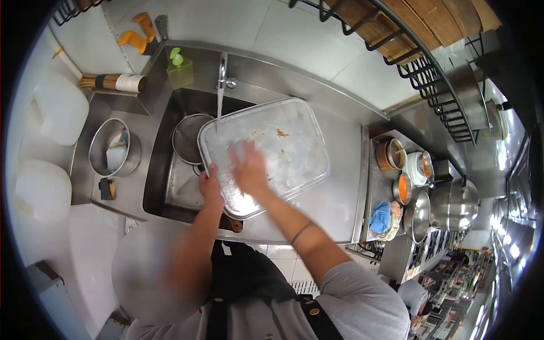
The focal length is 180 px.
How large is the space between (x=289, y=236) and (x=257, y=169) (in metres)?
0.226

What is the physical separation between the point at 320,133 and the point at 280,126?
16.8 centimetres

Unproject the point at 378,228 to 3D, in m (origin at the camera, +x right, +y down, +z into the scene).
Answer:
(0.474, 0.281, 0.673)

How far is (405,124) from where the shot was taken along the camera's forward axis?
2.428 ft

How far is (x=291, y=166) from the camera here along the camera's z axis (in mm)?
614

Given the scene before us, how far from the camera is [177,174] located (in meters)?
0.735

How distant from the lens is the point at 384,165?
2.399 feet

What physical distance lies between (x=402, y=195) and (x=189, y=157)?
1.100 meters

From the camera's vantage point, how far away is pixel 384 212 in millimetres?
666

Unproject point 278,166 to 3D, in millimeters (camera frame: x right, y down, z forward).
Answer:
(10, -4, 603)

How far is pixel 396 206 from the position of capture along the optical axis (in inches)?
29.07

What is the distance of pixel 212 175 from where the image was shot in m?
0.511

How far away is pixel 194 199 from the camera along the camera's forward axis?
0.741 meters

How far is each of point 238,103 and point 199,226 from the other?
55.9cm

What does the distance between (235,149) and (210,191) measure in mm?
159

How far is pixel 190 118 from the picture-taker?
751 mm

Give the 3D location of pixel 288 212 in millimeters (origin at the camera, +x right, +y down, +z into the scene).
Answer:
(35, 118, 455)

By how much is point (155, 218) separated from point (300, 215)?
42.9 cm
